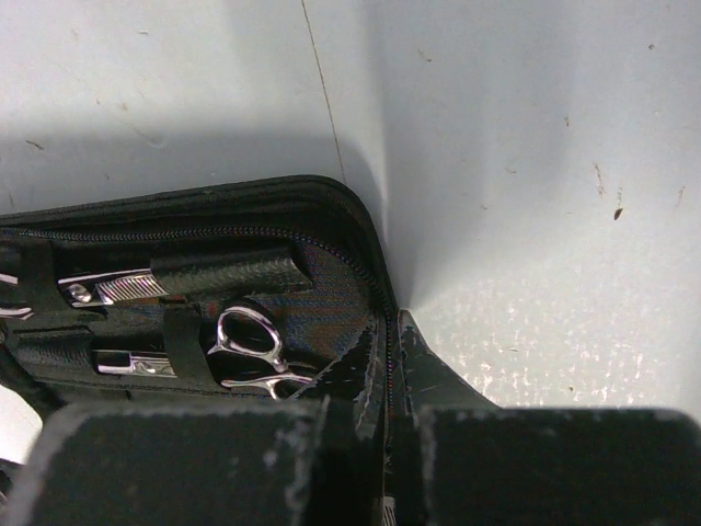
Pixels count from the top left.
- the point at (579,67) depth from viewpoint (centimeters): 10
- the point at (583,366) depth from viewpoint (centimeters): 13
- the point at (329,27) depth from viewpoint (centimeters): 11
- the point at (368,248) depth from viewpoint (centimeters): 14
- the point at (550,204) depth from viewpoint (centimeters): 11
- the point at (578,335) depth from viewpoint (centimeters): 13
